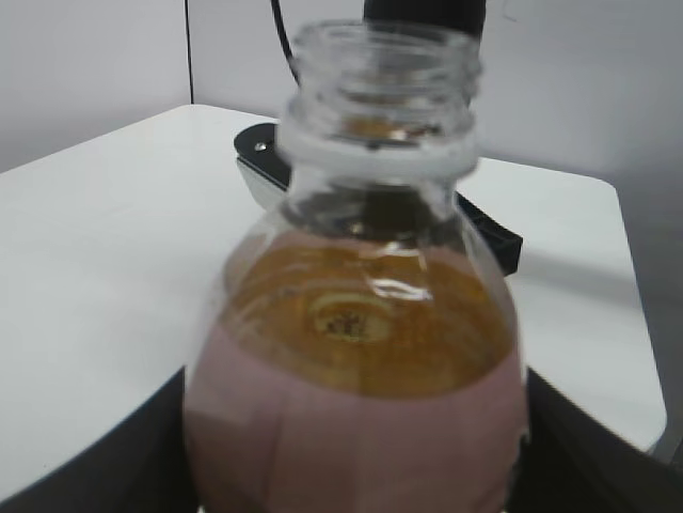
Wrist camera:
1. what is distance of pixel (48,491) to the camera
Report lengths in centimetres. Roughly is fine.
7 cm or so.
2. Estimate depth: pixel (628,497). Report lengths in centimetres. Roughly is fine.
That's 7 cm.
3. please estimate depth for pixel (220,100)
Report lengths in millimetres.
The camera is 713 mm from pixel (220,100).
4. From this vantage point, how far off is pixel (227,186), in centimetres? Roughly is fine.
I'd say 49 cm.
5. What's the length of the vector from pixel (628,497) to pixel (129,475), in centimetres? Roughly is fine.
My estimate is 7 cm.
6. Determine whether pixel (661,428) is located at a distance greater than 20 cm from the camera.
Yep.
